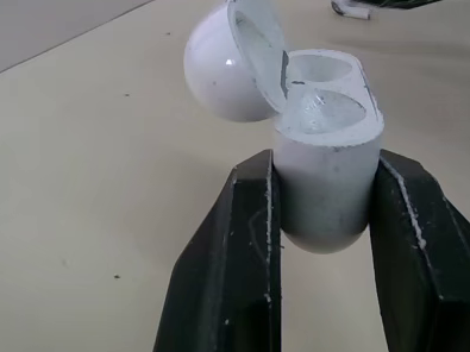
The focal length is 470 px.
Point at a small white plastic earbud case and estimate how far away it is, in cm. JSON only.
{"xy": [243, 75], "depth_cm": 7.1}
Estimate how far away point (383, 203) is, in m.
0.079
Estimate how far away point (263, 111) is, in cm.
7.6
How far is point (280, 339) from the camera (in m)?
0.064
